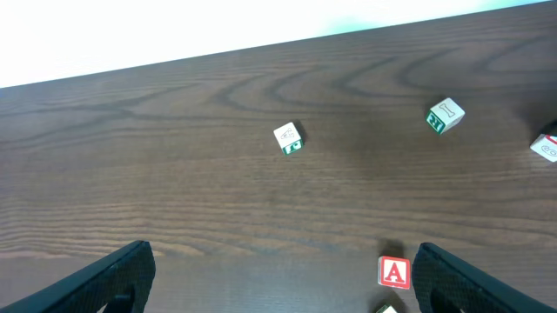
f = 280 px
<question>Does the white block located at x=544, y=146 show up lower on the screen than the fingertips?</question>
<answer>No.</answer>
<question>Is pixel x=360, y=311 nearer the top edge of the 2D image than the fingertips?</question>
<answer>No.</answer>
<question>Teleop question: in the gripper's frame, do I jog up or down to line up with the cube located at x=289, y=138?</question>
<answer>Move the gripper down.</answer>
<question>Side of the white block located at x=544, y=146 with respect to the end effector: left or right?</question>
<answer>Right, as far as I can tell.</answer>
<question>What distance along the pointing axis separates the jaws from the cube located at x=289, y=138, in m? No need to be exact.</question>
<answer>Something like 0.29 meters.</answer>
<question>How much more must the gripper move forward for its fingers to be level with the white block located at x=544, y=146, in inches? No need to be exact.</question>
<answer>Around 9 inches forward.</answer>
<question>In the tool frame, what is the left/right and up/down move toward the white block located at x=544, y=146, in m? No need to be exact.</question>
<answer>It's 0.32 meters right and 0.06 meters down.</answer>
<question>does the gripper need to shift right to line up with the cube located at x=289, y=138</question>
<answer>yes</answer>
